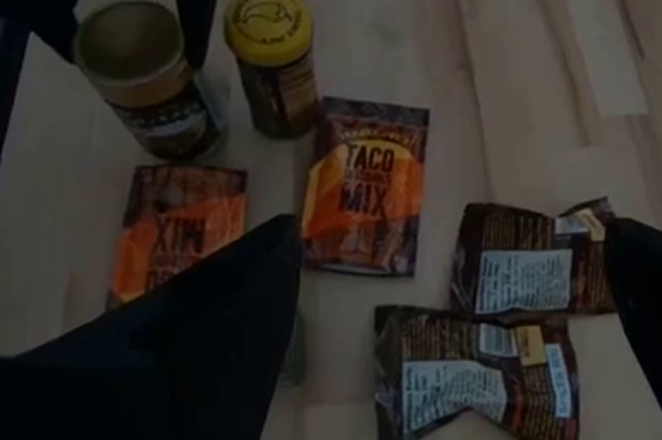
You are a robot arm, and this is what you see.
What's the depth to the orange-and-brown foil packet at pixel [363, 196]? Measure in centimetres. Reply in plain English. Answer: The distance between the lens and the orange-and-brown foil packet at pixel [363, 196] is 37.2 centimetres.
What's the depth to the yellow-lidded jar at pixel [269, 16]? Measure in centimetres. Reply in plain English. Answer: The distance between the lens and the yellow-lidded jar at pixel [269, 16] is 31.3 centimetres.
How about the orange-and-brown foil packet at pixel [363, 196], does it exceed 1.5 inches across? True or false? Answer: true
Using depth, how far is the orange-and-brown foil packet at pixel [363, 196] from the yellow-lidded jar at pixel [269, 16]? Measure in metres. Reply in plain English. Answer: Measured point to point, the orange-and-brown foil packet at pixel [363, 196] and the yellow-lidded jar at pixel [269, 16] are 0.132 metres apart.
